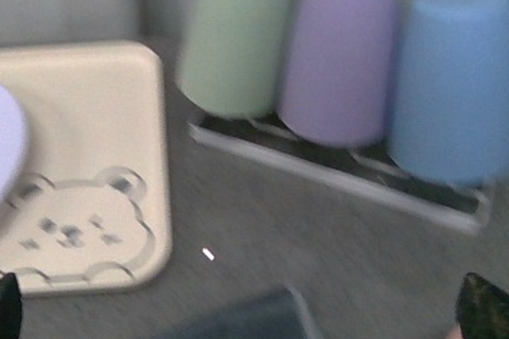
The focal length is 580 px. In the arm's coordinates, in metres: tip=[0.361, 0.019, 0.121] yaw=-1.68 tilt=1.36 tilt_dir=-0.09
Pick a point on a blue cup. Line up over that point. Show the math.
Blue cup: pixel (454, 82)
Where the gripper would land: below the picture
Offset right in the picture: about 0.141 m
Offset up in the picture: about 0.214 m
Picture right, in the arm's axes = (cos(yaw), sin(yaw)) = (cos(-1.68), sin(-1.68)) = (-0.109, -0.994)
Picture up, in the arm's axes = (-sin(yaw), cos(yaw)) = (0.994, -0.109)
Move = offset right * picture right + offset up * picture up = 0.141 * (-0.109, -0.994) + 0.214 * (0.994, -0.109) = (0.197, -0.163) m
Target = tip + move = (0.361, 0.019) + (0.197, -0.163) = (0.558, -0.144) m
Distance to move = sqrt(0.197^2 + (-0.163)^2) = 0.256 m
Lined up before moving (within 0.02 m)? 0.256 >= 0.02, so no
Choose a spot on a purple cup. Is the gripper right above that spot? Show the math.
Purple cup: pixel (339, 49)
Where the gripper would land: below the picture
Offset right in the picture: about 0.081 m
Offset up in the picture: about 0.247 m
Picture right, in the arm's axes = (cos(yaw), sin(yaw)) = (cos(-1.68), sin(-1.68)) = (-0.109, -0.994)
Picture up, in the arm's axes = (-sin(yaw), cos(yaw)) = (0.994, -0.109)
Move = offset right * picture right + offset up * picture up = 0.081 * (-0.109, -0.994) + 0.247 * (0.994, -0.109) = (0.237, -0.107) m
Target = tip + move = (0.361, 0.019) + (0.237, -0.107) = (0.598, -0.088) m
Distance to move = sqrt(0.237^2 + (-0.107)^2) = 0.260 m
Lined up (within 0.02 m)? 0.260 >= 0.02, so no
